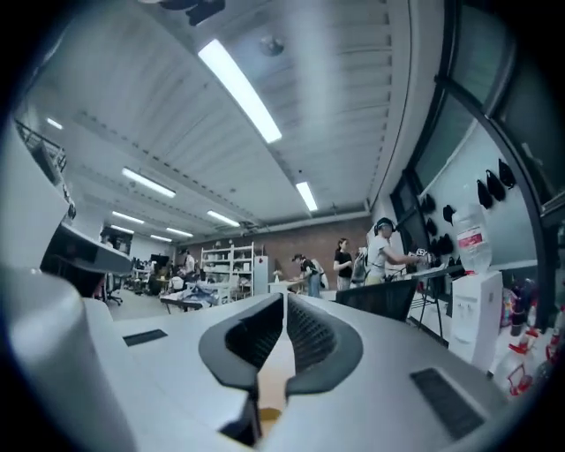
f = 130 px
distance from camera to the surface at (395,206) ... 11.1 feet
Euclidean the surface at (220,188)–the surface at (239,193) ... 2.1 feet
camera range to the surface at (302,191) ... 10.6 feet
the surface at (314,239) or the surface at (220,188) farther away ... The surface at (314,239)
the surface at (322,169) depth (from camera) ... 10.2 feet
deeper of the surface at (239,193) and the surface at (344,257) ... The surface at (239,193)
